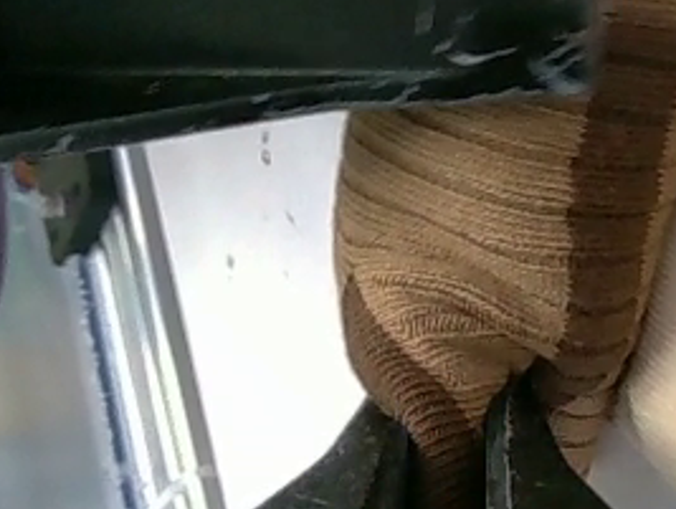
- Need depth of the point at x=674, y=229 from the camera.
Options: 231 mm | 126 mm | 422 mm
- 126 mm
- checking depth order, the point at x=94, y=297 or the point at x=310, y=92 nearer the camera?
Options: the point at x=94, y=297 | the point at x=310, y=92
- the point at x=310, y=92
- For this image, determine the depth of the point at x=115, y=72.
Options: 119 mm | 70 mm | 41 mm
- 119 mm
